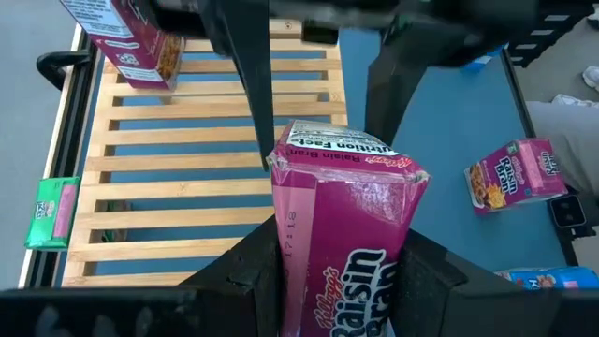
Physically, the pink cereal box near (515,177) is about 12.1 cm in length.
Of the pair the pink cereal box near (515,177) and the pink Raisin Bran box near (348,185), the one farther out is the pink cereal box.
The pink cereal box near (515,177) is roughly 7.2 cm across.
